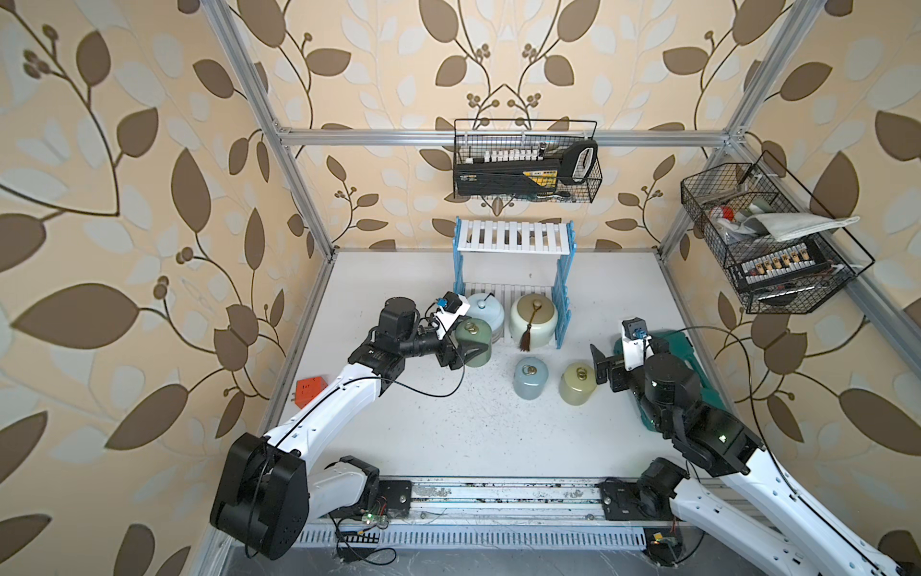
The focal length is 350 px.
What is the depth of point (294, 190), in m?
1.050
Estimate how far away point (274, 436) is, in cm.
44.3
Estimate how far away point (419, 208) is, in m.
1.124
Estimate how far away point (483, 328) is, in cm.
76.9
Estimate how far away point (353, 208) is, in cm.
113.5
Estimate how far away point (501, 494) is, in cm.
76.3
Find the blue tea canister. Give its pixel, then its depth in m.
(530, 374), 0.845 m
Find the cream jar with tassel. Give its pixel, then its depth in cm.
(534, 318), 90.7 cm
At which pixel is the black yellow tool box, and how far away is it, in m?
(496, 176), 0.843 m
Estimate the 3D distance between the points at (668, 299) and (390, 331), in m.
0.898
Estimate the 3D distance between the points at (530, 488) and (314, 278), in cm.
93.3
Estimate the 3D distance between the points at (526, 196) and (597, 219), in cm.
38.5
